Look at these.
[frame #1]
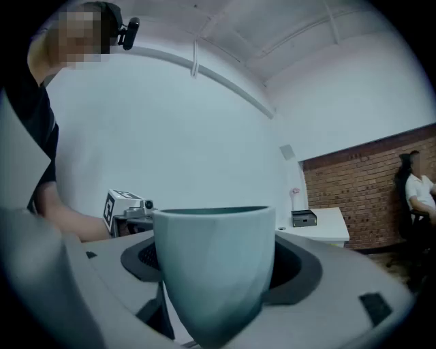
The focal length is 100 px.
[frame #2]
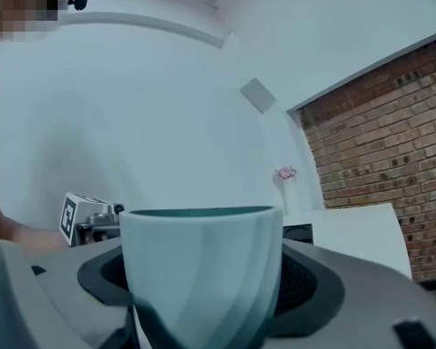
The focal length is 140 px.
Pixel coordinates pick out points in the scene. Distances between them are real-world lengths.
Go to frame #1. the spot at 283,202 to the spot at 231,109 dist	42.3 inches.
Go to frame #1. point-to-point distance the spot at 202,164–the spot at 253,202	17.9 inches.
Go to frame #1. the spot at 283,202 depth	39.8 inches.
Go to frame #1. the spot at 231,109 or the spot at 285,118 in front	The spot at 231,109.
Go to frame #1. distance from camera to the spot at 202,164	21.4 inches.
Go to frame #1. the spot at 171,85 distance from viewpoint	19.9 inches.
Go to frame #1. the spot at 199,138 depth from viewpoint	22.0 inches.
